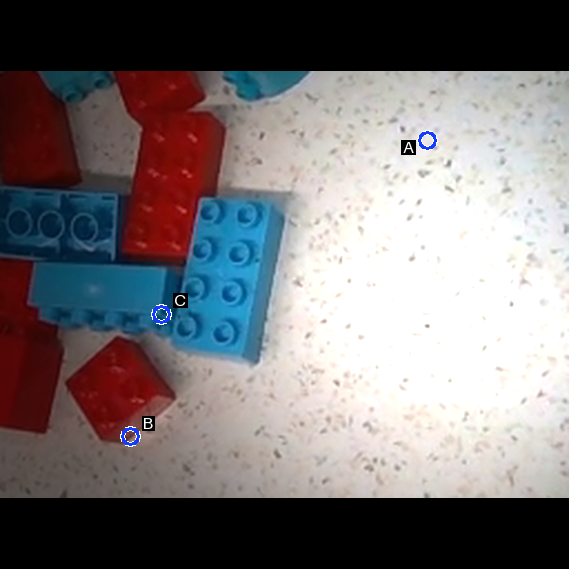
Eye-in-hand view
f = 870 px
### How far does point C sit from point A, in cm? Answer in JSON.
{"value_cm": 12.6}

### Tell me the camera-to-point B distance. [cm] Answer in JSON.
{"value_cm": 36.0}

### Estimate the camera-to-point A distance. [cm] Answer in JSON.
{"value_cm": 35.7}

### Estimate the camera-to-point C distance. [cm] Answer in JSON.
{"value_cm": 34.1}

